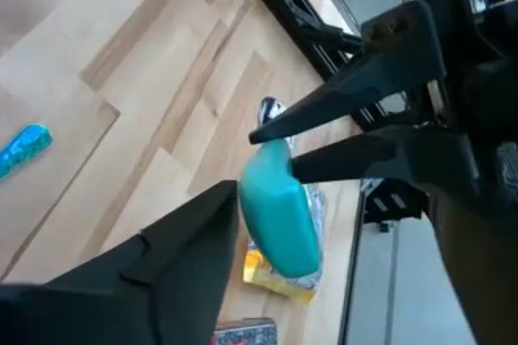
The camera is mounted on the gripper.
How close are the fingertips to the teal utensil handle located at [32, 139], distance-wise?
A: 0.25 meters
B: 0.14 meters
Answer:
A
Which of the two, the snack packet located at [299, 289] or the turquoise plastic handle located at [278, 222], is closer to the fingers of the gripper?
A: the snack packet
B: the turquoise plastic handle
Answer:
B
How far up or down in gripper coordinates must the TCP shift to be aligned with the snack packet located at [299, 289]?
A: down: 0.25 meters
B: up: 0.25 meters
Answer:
A
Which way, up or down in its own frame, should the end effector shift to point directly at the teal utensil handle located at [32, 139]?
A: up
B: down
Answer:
B
